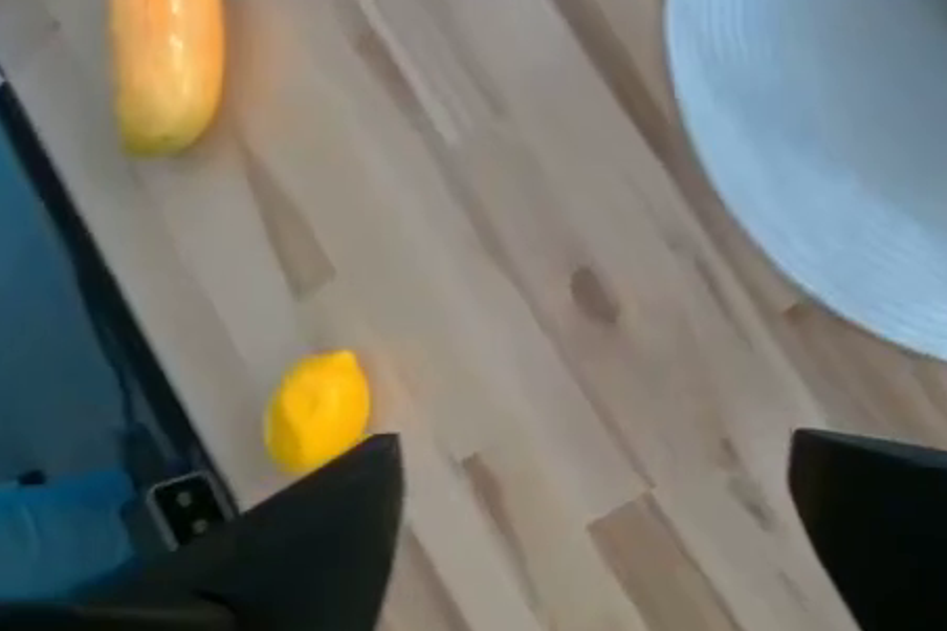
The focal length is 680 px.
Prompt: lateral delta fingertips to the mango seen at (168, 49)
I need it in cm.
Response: 21.0 centimetres left to line up with the mango seen at (168, 49).

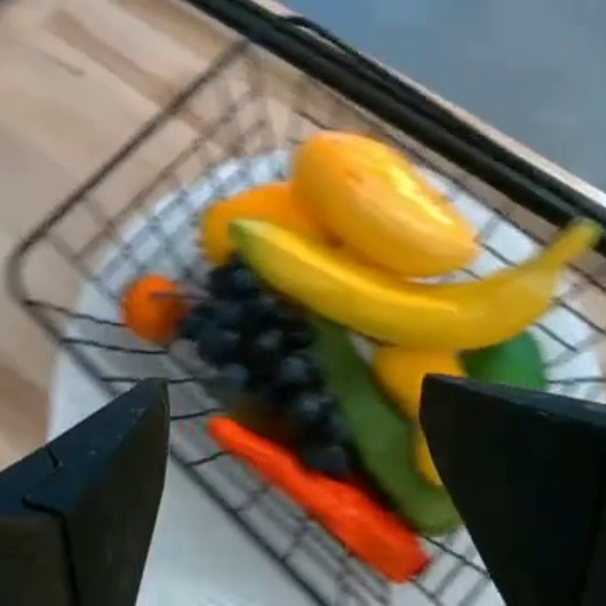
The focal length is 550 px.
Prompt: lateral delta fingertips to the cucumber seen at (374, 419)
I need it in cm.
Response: 6.4 centimetres right to line up with the cucumber seen at (374, 419).

